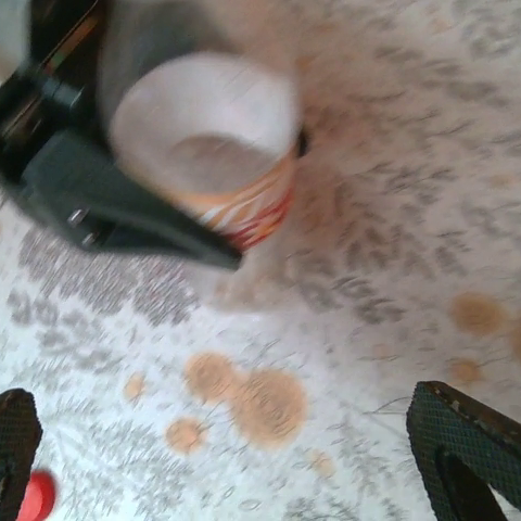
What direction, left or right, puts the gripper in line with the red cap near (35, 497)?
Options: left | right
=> left
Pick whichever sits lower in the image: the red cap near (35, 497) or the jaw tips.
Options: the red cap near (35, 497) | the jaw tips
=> the red cap near (35, 497)
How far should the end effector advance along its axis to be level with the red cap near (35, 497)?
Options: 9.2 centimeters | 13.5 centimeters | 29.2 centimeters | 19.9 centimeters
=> 9.2 centimeters
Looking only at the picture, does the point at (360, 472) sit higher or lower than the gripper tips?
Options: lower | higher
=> lower
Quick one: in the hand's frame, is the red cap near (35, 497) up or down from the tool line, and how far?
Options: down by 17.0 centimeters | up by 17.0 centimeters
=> down by 17.0 centimeters
